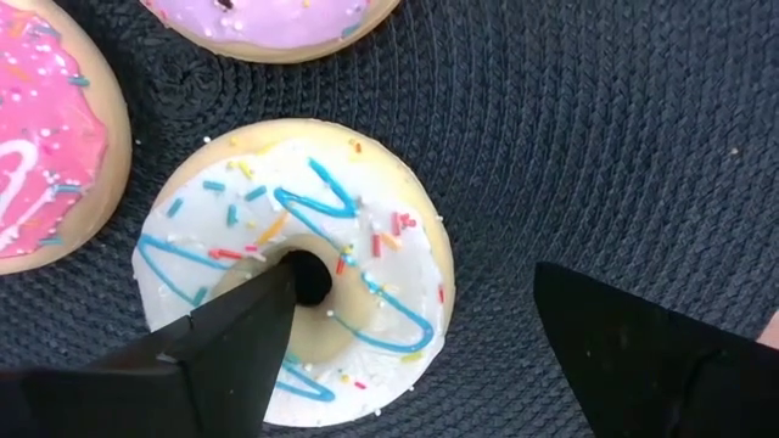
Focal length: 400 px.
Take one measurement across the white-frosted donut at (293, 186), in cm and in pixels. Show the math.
Real size: about 7.1 cm
Edge pixels: (180, 168), (427, 365)
Apparent size = sqrt((427 - 180)^2 + (365 - 168)^2) = 316 px
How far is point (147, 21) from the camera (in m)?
0.107
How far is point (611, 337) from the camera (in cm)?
7.7
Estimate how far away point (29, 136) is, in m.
0.088
